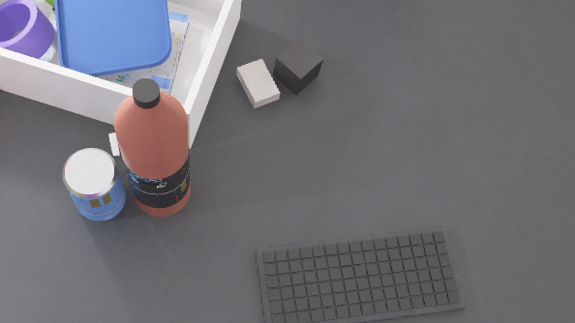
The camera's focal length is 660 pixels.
how much farther is the spot at pixel (299, 157) compared to the bottle located at (154, 148)
[1] 6.0 cm [2] 28.5 cm [3] 13.1 cm
Answer: [2]
Depth order question: does the spot at pixel (109, 131) come after the can located at (94, 184) going away from the camera?
[1] Yes [2] No
Answer: [1]
The tray located at (112, 16) — depth?
[1] 21.1 cm [2] 9.7 cm [3] 100.5 cm [4] 46.0 cm
Answer: [3]
Now find how far the tray located at (112, 16) is from the bottle located at (154, 148).
[1] 8.7 cm [2] 21.2 cm [3] 33.0 cm [4] 13.6 cm
Answer: [3]
What's the distance to the spot at pixel (93, 122) from the camera position?
[1] 103.4 cm [2] 52.7 cm
Answer: [1]
What is the distance between the camera and the spot at pixel (290, 72)?
[1] 225.3 cm [2] 105.6 cm
Answer: [2]
Estimate the true distance between the can located at (94, 184) and the spot at pixel (290, 72).
[1] 53.8 cm [2] 36.3 cm
Answer: [2]
